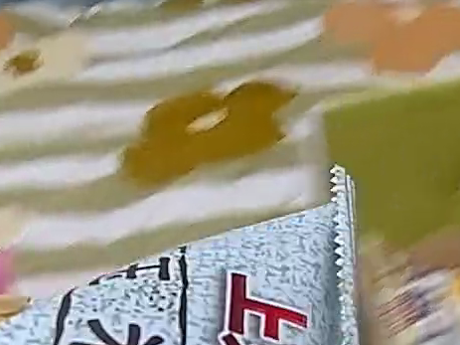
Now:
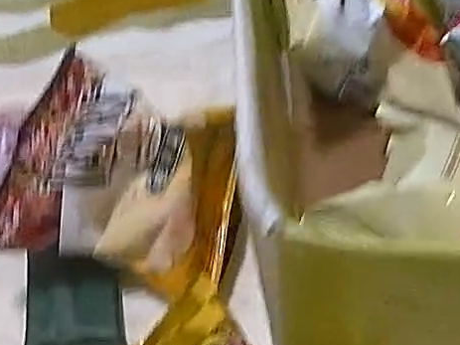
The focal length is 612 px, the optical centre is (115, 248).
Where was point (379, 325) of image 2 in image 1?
out of view
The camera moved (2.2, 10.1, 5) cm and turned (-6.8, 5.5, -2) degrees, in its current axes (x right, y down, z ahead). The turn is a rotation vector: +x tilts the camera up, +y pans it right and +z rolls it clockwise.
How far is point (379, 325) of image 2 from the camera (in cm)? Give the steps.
Match in image 1: out of view, so can't triangulate
Estimated depth ≈ 17.1 cm
